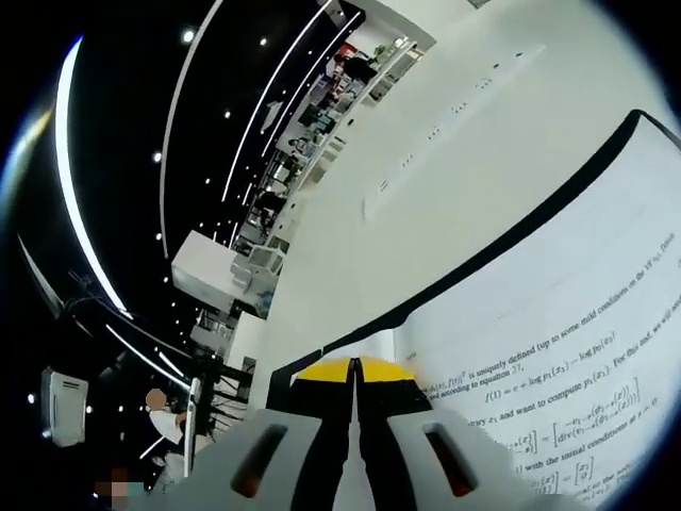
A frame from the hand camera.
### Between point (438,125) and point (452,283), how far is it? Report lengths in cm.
It comes to 18.2 cm.

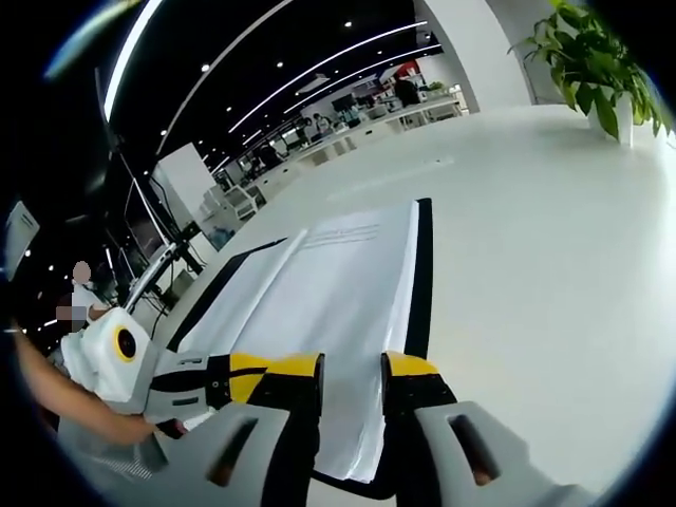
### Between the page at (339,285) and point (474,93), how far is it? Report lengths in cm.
It comes to 264.6 cm.

